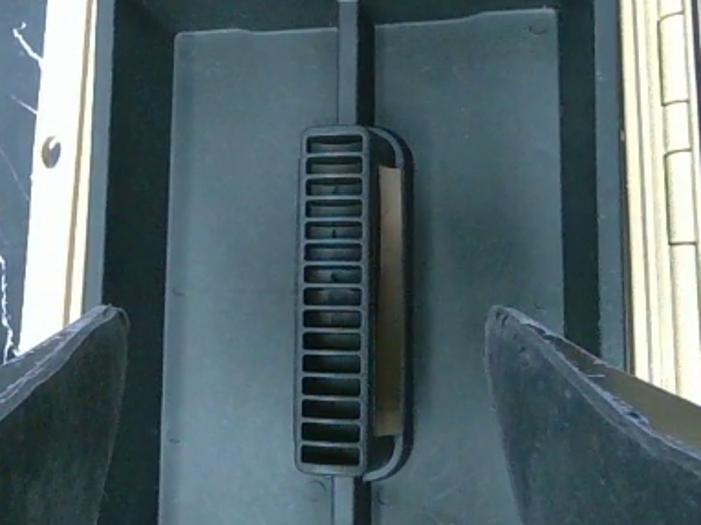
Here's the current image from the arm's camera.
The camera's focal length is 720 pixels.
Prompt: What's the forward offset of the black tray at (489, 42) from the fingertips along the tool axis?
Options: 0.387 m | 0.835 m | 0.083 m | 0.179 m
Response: 0.179 m

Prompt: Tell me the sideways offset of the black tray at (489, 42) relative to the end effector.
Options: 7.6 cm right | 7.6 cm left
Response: 7.6 cm right

